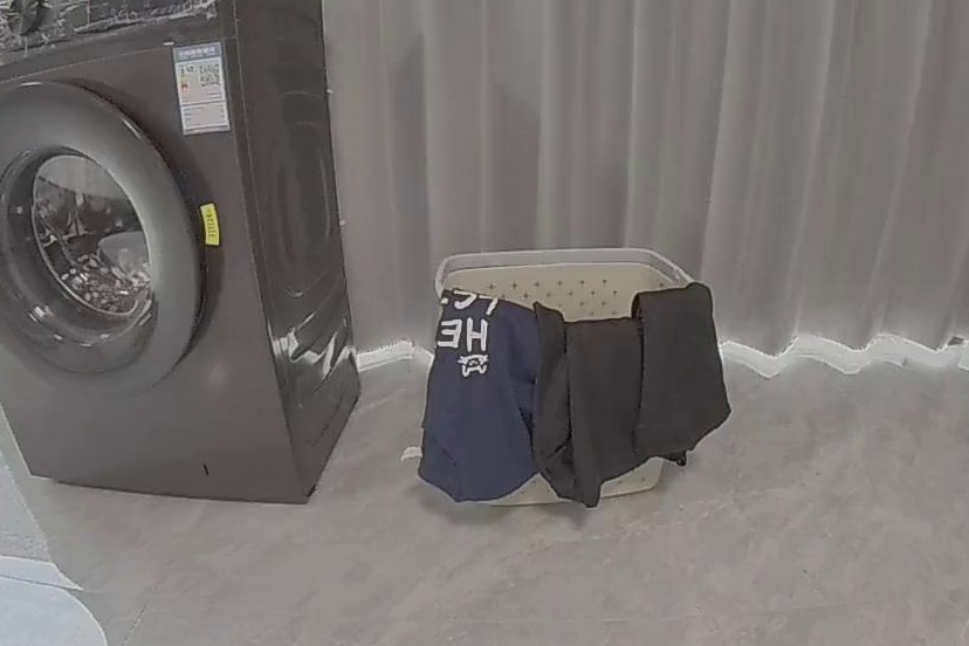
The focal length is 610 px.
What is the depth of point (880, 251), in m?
1.295
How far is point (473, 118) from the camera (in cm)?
124.9
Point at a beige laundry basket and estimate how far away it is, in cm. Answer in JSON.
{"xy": [591, 286], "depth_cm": 106.7}
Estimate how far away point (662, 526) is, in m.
0.932
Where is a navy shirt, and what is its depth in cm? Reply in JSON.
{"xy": [489, 342], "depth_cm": 78.1}
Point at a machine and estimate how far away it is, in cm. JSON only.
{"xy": [123, 130], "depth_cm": 66.5}
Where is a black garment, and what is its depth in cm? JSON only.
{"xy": [630, 392], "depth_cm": 84.6}
